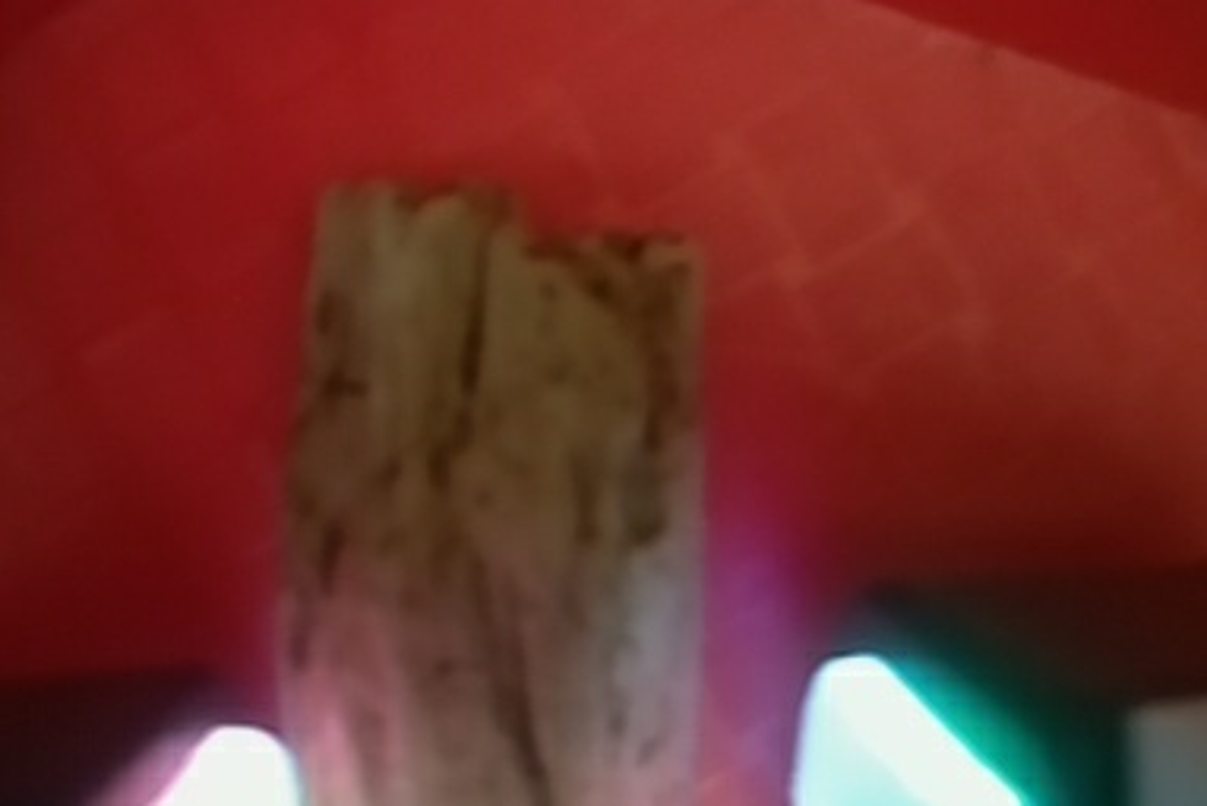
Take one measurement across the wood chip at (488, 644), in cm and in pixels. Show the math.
Actual span ≈ 2.1 cm
Edges: (281, 649), (701, 640)
Span in pixels = √((701 - 281)² + (649 - 640)²) = 420 px
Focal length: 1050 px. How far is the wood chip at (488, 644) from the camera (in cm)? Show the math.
Depth = focal length × actual span / span in pixels = 1050 × 2.1 / 420 = 5.2 cm
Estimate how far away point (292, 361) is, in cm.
6.1
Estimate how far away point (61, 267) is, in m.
0.060
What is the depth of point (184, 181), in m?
0.060
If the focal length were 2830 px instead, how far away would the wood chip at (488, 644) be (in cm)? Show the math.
Depth = focal length × actual span / span in pixels = 2830 × 2.1 / 420 = 14.2 cm
